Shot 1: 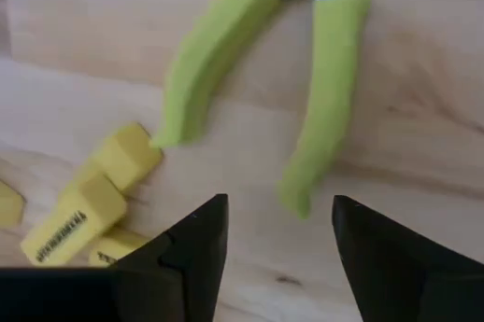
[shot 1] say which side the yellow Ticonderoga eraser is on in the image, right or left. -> Left
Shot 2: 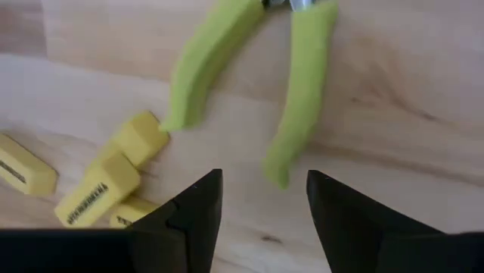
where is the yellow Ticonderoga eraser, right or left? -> Left
